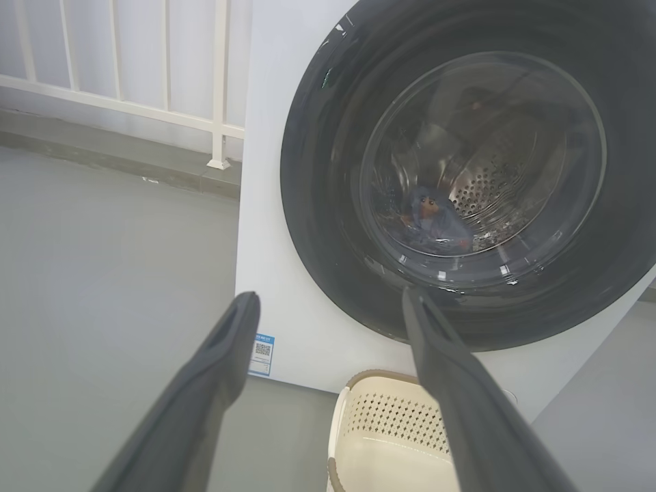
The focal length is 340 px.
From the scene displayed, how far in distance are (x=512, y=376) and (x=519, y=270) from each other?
0.211 meters

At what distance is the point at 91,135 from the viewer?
141.0 cm

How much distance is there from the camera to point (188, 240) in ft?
3.353

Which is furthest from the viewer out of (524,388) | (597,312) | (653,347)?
(653,347)

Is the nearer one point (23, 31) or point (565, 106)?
point (565, 106)

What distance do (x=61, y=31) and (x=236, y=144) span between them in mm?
730

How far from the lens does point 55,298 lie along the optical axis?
2.413 ft

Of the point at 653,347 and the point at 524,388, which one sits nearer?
the point at 524,388

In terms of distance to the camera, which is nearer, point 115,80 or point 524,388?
point 524,388

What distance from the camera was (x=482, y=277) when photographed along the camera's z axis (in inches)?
19.57

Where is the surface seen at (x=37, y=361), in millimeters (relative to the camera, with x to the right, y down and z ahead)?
(-533, 211, 601)

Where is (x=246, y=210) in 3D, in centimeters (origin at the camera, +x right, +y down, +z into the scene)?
(-11.3, -4.9, 47.2)

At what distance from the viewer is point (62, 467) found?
0.463 m

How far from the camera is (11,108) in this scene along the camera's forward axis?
1.481 meters

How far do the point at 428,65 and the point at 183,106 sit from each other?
1187 millimetres

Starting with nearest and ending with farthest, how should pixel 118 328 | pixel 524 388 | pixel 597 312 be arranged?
pixel 597 312, pixel 524 388, pixel 118 328

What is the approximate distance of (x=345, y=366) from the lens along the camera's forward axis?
59.0 cm

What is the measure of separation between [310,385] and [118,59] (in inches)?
52.66

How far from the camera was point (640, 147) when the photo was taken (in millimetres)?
352

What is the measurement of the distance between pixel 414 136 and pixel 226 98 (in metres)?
1.039

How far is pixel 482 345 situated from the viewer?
0.479 meters

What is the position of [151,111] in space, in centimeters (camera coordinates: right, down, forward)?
(-66.4, -50.5, 129.0)

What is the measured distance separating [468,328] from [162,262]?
0.791 metres
